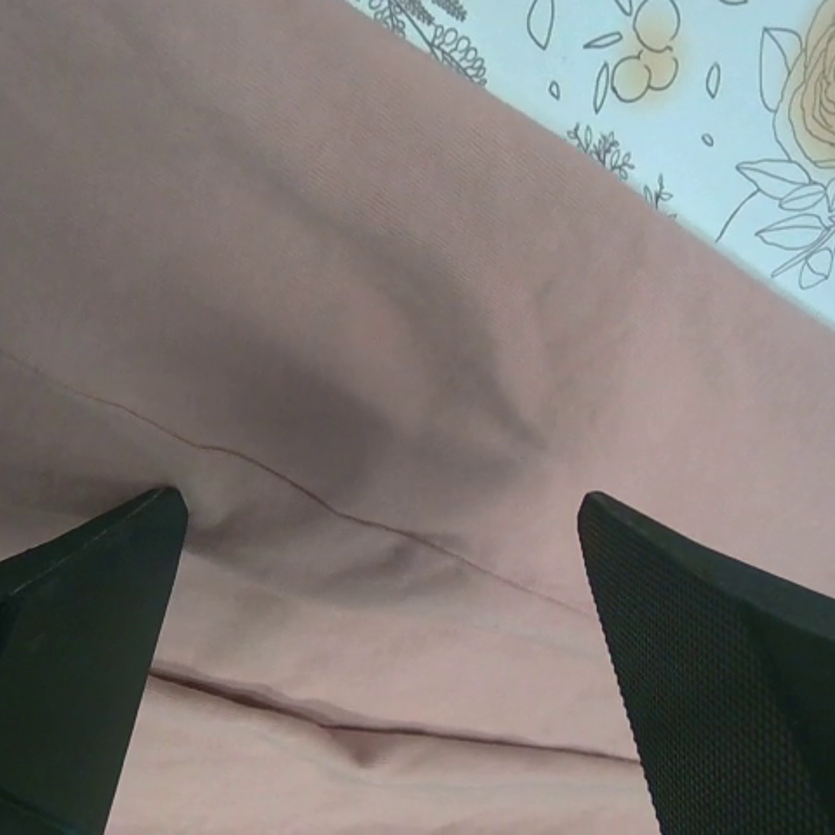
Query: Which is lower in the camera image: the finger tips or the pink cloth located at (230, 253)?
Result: In the camera image, the finger tips appear lower than the pink cloth located at (230, 253).
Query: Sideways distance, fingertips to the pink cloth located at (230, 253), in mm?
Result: Approximately 27 millimetres to the left.
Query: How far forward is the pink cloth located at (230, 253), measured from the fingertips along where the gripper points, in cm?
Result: Around 2 centimetres forward.
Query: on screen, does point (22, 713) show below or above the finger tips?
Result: Point (22, 713) appears below the finger tips in the photo.
